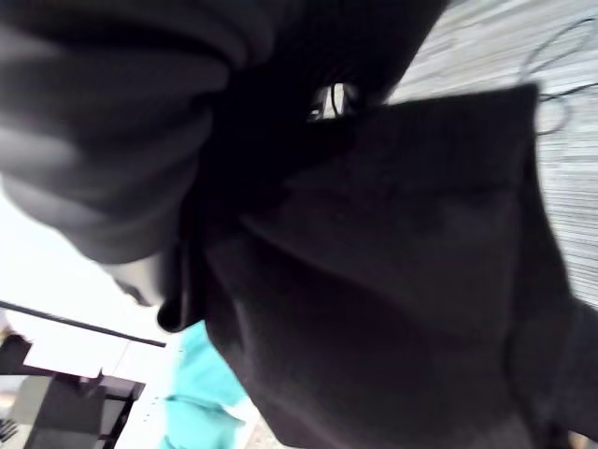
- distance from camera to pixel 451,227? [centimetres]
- 8.2 cm
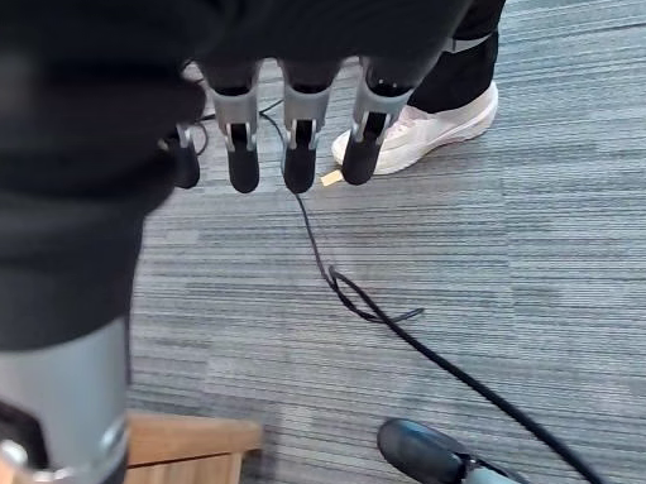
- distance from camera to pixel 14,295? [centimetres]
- 5.7 cm
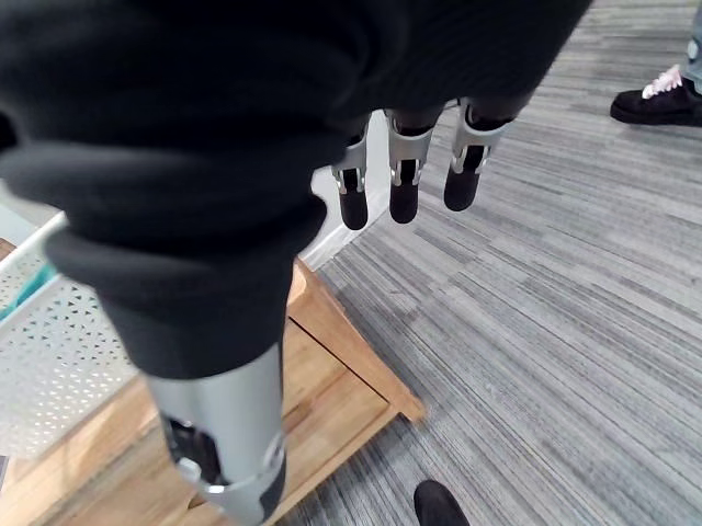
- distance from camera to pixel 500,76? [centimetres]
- 7.4 cm
